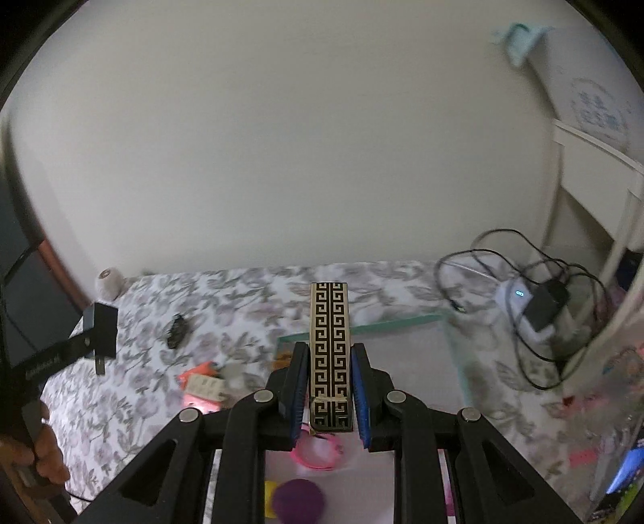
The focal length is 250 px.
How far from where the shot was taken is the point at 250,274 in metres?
0.51

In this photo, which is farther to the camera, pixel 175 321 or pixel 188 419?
pixel 175 321

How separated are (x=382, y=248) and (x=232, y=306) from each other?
31.5cm

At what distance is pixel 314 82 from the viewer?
29.6 cm

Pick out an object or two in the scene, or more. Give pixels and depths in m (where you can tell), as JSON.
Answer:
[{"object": "pink bracelet", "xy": [317, 451]}, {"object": "purple ball", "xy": [298, 501]}, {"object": "gold-and-black patterned box", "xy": [329, 346], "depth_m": 0.116}]

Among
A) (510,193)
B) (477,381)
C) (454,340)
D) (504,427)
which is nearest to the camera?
(504,427)

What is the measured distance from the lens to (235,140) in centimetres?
38.0

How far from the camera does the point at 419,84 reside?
0.27m

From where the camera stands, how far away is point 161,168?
0.43 metres

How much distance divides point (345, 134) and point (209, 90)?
0.883 ft

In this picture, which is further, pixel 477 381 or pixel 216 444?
pixel 477 381

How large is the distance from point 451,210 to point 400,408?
0.43 m

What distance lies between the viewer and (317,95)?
31.1 cm

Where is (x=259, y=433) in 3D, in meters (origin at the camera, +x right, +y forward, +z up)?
(-0.020, 0.062, -0.044)

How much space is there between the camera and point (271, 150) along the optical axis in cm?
38.6

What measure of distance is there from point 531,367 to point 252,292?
0.50 metres

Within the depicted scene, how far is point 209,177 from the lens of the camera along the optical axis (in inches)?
17.22

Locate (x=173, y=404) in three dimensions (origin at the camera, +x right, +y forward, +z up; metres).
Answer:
(-0.249, 0.311, -0.195)
